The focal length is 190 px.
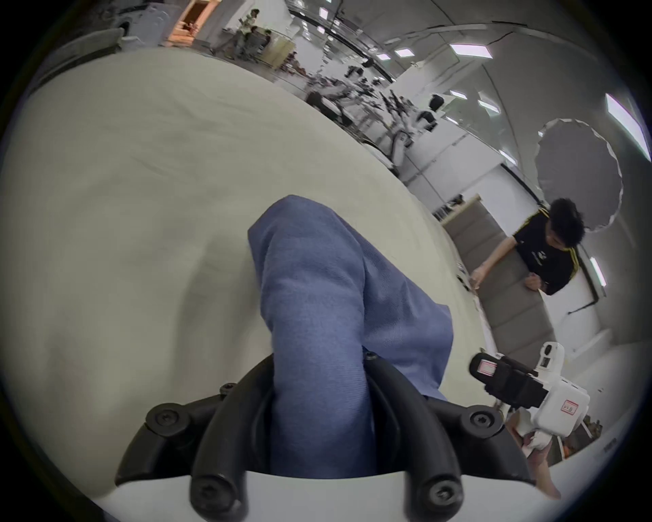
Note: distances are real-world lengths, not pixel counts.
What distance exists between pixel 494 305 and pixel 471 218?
601mm

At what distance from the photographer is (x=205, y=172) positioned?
0.456 feet

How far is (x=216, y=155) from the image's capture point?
0.516 ft

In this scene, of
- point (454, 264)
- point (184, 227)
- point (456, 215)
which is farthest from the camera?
point (456, 215)

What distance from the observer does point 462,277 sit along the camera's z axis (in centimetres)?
74.0

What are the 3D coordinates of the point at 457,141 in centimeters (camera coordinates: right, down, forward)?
(231.9, -213.4, 243.9)

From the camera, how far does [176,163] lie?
12.0 centimetres

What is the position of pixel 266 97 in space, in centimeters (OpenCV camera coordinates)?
(-16.3, -45.2, 38.4)

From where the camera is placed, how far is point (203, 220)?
0.12 meters

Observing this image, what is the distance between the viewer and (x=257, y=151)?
20.7 centimetres

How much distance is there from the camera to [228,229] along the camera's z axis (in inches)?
5.11

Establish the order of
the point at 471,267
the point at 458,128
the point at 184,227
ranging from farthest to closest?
the point at 458,128 → the point at 471,267 → the point at 184,227

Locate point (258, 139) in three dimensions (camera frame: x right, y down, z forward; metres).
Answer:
(-0.095, -0.171, 0.224)

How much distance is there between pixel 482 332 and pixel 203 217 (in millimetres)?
926

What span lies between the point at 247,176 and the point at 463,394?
48.4 cm

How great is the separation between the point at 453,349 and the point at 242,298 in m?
0.37

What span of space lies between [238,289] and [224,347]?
38mm

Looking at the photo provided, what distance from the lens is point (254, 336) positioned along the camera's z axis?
105 millimetres

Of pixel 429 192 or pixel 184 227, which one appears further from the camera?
pixel 429 192

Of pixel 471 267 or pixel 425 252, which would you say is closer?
pixel 425 252

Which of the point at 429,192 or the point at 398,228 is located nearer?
the point at 398,228

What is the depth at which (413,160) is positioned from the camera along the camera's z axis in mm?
3268

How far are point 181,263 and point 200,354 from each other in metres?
0.05
